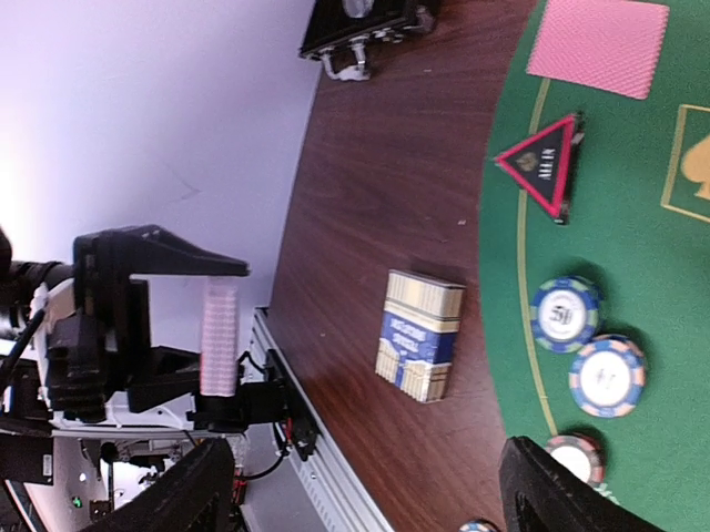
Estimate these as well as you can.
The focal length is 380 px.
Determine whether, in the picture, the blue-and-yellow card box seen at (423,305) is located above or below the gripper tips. Above
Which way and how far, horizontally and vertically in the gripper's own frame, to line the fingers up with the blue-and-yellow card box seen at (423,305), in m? Right 0.04 meters, then down 0.05 meters
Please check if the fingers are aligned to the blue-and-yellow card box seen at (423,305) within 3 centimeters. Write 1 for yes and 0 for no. 0
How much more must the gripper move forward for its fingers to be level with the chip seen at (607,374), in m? ~0.06 meters
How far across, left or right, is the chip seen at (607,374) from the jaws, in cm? Right 12 centimeters
